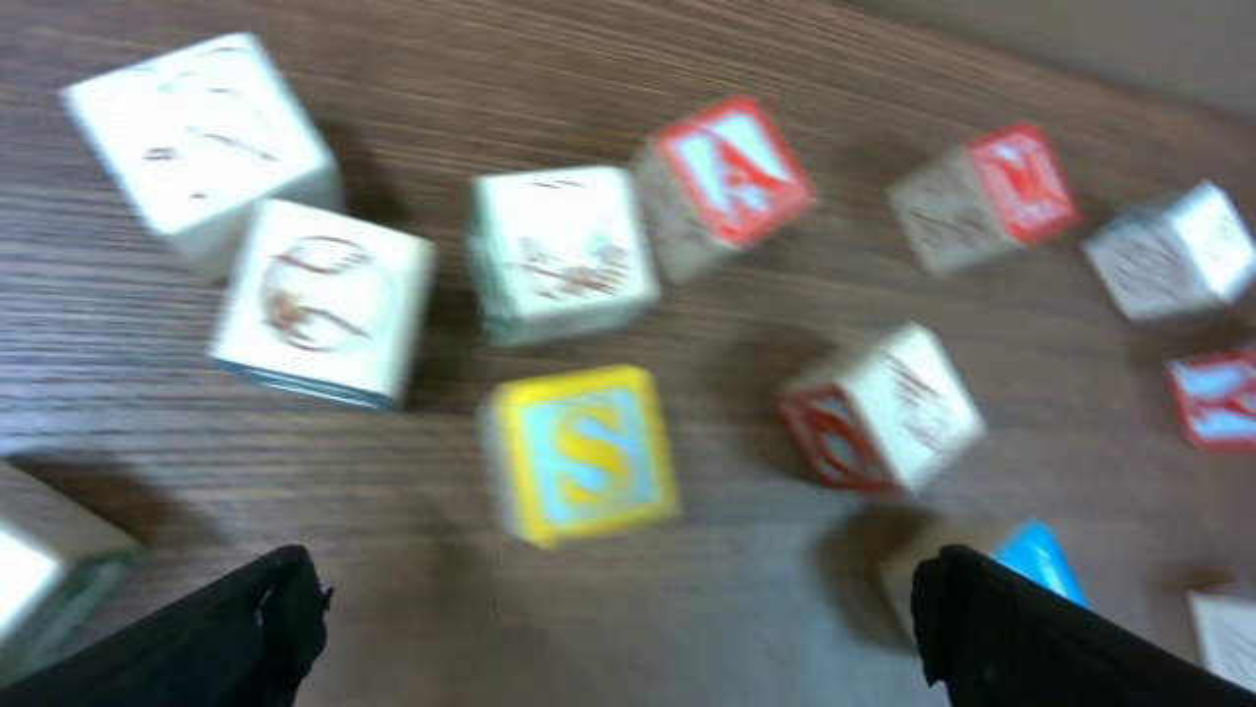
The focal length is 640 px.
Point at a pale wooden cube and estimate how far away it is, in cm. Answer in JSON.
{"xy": [1170, 254], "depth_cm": 21.3}
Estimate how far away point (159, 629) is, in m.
0.067
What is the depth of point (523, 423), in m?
0.124
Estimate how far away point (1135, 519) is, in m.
0.220
